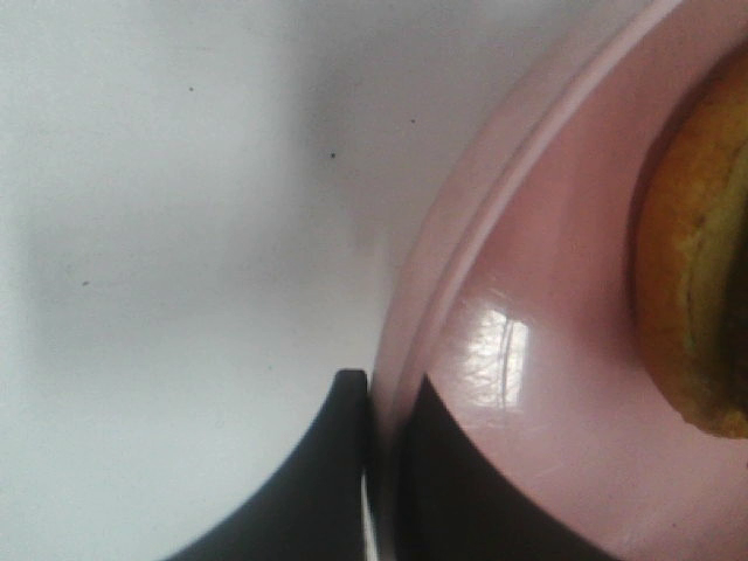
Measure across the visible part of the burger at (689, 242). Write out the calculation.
Physical size ≈ 7.0 cm
Opposite edges: (689, 103), (689, 422)
Size in the image = 422 - 103 = 319 px
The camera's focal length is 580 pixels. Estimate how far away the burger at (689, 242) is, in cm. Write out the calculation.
Depth = focal length × physical size / size in the image = 580 × 7.0 / 319 = 12.7 cm
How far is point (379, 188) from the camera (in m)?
0.159
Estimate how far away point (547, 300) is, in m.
0.125
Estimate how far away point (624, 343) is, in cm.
13.6
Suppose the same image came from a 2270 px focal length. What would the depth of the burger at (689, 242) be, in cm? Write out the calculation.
Depth = focal length × physical size / size in the image = 2270 × 7.0 / 319 = 49.8 cm
